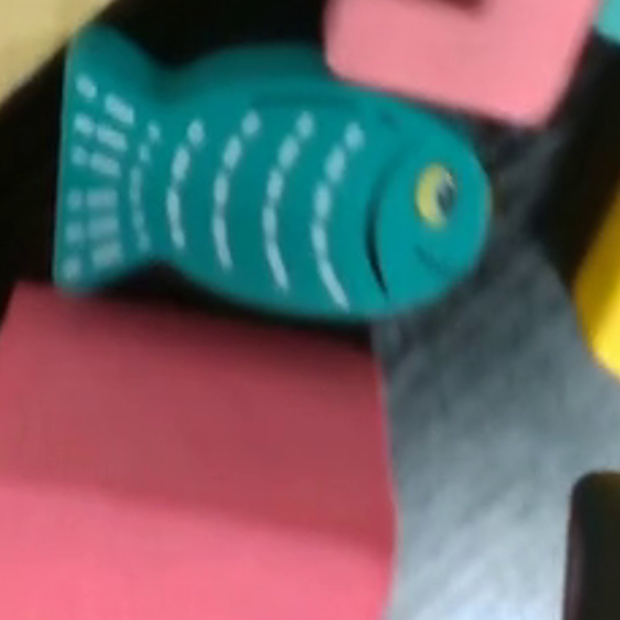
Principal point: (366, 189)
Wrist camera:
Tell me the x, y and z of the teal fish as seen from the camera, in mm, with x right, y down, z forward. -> (-9, 0, 148)
